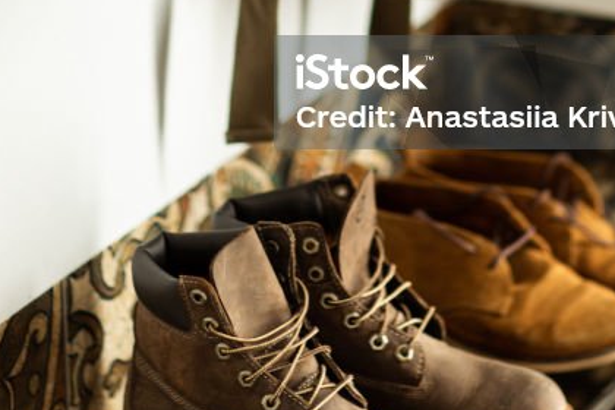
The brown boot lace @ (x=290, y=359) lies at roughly 1.8 m from the camera.
